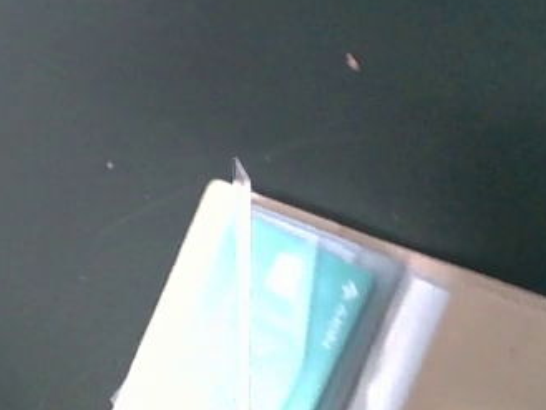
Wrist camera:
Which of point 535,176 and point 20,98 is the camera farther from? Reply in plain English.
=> Comparing how far point 535,176 and point 20,98 are from the camera, the farther is point 20,98.
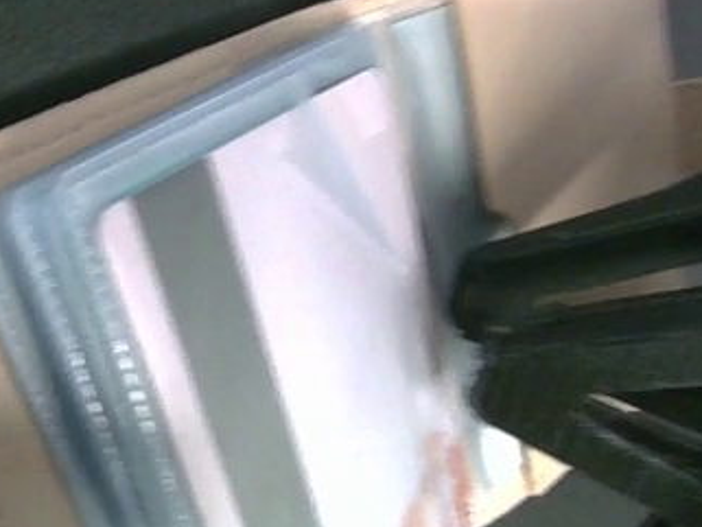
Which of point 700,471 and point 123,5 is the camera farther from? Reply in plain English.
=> Comparing how far point 700,471 and point 123,5 are from the camera, the farther is point 700,471.
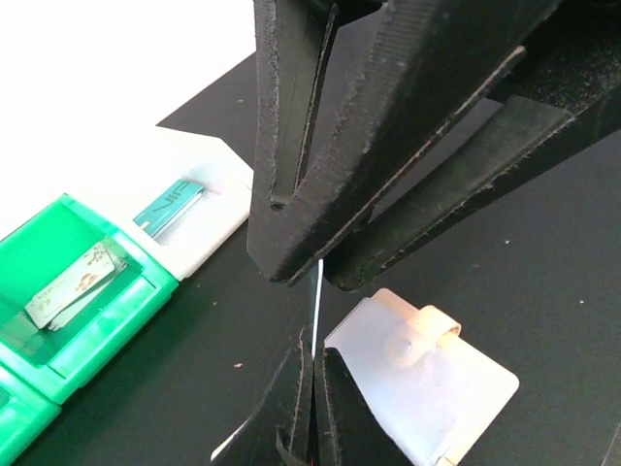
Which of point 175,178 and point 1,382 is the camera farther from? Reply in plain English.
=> Comparing how far point 175,178 and point 1,382 are from the camera, the farther is point 175,178.
